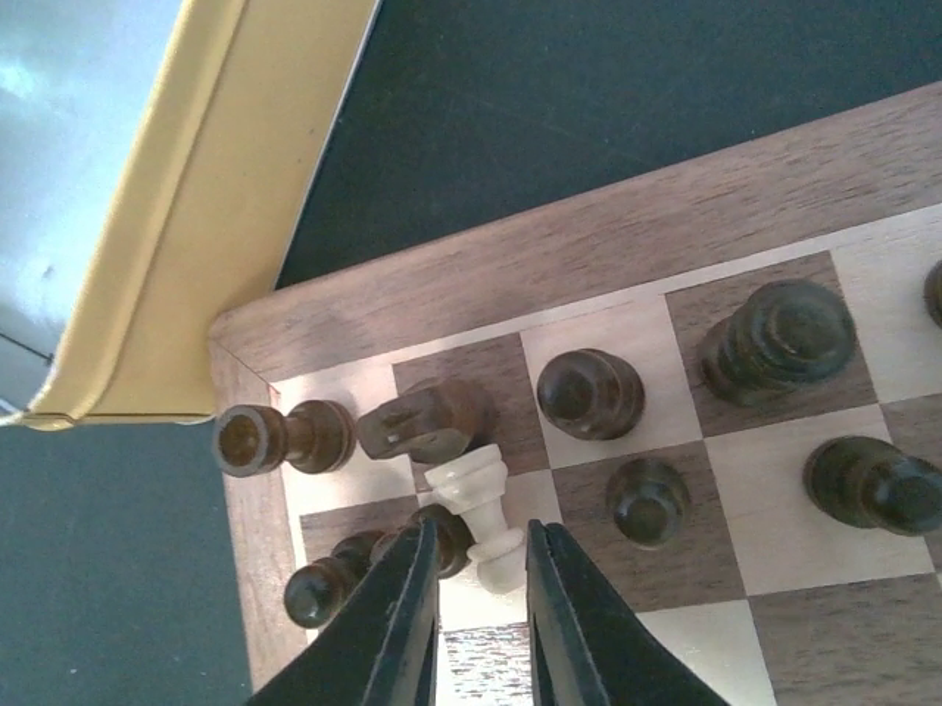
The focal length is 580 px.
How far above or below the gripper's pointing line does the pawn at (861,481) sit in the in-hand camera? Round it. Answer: 2 cm up in the tool frame.
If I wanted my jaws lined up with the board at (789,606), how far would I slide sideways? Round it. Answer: Approximately 6 cm to the right.
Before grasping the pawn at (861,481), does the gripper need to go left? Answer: no
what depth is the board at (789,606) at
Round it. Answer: The camera is 10 cm from the board at (789,606).
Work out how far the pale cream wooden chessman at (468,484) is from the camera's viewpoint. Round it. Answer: It's roughly 11 cm from the lens.
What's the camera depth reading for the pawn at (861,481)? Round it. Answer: It's roughly 8 cm from the lens.
